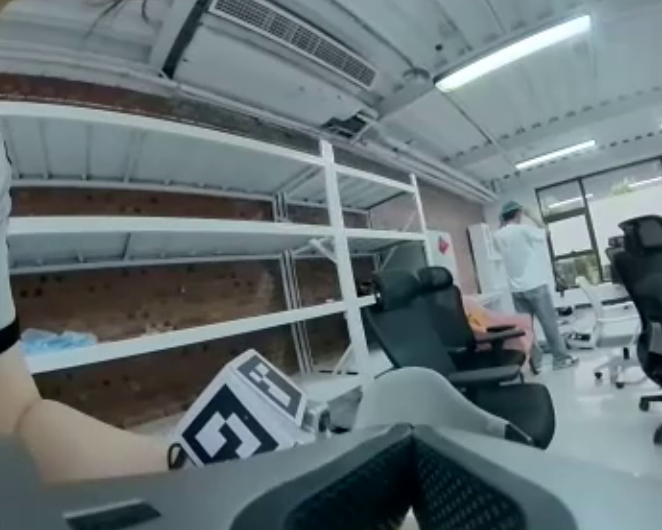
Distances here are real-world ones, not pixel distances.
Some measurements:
**I'd like to know the distance between pixel [202, 369] and pixel [390, 246]. Tell me briefly.**
Around 5.5 feet, point to point.

**Pick the nearer of pixel [288, 143] and pixel [613, 148]. Tell me briefly.**
Looks like pixel [288, 143].

**Estimate how far from the lens pixel [202, 369] is. Tell me briefly.**
Maybe 5.2 feet.

**Tell me the distance between pixel [613, 148] and pixel [398, 235]. Tell me briefly.**
13.9 feet

**Tell me: pixel [213, 200] or pixel [377, 371], which is nearer the camera? Tell me briefly.**
It looks like pixel [377, 371] is nearer.

**Estimate depth: pixel [390, 246]. Tell me briefly.**
Somewhere near 8.0 feet.

**How far off is pixel [398, 235] from whoever took this picture? Tell me briefly.**
Its depth is about 6.5 feet.

**Length of the straight line joining pixel [377, 371] and pixel [213, 200]? Tell me briefly.**
They're about 4.6 feet apart.

